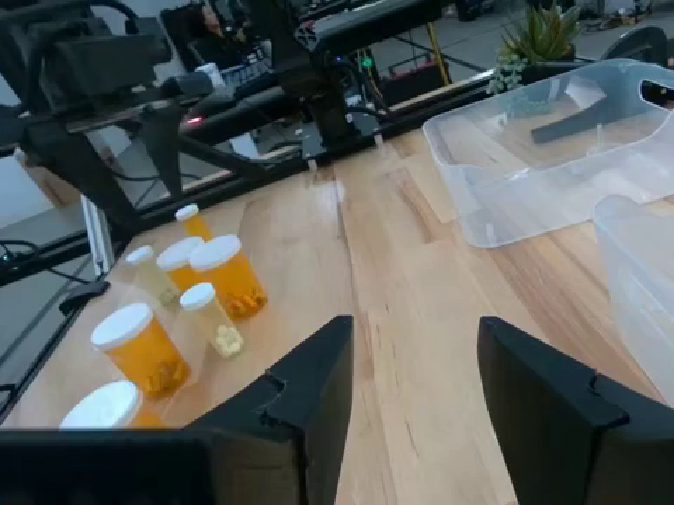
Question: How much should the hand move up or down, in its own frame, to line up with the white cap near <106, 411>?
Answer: It's 4.5 in down in the gripper's frame.

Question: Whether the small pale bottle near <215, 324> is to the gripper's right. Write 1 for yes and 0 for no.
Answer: 0

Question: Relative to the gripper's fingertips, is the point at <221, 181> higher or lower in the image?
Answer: The point at <221, 181> is higher in the image.

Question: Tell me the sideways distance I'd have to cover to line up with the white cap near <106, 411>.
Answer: That's 6.4 in to the left.

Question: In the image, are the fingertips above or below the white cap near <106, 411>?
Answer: In the image, the fingertips are above the white cap near <106, 411>.

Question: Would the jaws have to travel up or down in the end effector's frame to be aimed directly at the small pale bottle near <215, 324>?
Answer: You'd move down.

